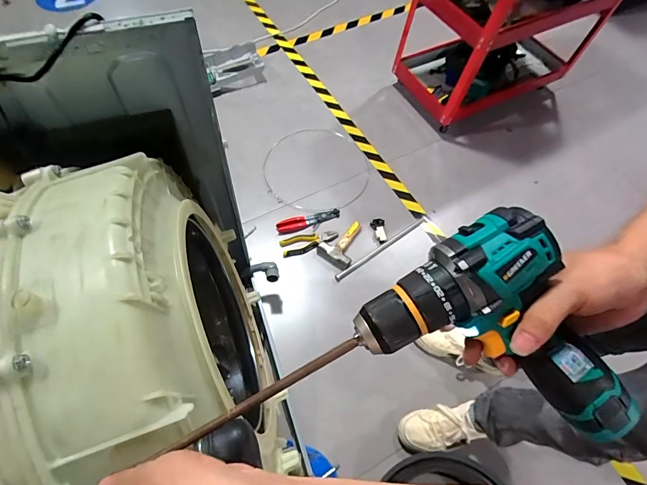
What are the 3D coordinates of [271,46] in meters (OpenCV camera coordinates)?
(-0.235, -0.882, 1.669)

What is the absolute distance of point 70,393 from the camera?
0.286m

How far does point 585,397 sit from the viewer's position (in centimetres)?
29.8

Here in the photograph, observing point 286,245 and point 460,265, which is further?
point 286,245

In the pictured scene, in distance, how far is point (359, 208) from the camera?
4.180ft

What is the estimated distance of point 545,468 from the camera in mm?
949

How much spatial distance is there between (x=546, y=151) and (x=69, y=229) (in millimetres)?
1630

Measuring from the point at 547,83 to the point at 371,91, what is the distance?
71.8 centimetres

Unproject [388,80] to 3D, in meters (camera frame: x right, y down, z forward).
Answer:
(0.271, -0.685, 1.587)

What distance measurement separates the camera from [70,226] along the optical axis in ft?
1.116

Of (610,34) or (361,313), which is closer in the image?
(361,313)

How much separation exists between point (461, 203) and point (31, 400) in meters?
1.297

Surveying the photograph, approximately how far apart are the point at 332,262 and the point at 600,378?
35.01 inches

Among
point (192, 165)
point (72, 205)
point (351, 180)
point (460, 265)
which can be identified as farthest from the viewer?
point (351, 180)

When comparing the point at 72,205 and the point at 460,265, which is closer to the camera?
the point at 460,265

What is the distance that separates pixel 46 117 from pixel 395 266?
942 millimetres

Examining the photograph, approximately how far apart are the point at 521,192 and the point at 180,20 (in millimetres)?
1307

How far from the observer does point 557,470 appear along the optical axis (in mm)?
940

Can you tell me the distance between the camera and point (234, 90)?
1506 millimetres

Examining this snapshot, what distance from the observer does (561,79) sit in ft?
5.187

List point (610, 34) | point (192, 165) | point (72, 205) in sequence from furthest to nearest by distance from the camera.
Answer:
point (610, 34) → point (192, 165) → point (72, 205)

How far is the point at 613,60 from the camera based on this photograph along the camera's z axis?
1664mm

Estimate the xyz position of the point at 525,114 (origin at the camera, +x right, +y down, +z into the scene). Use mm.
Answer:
(809, -513, 1535)
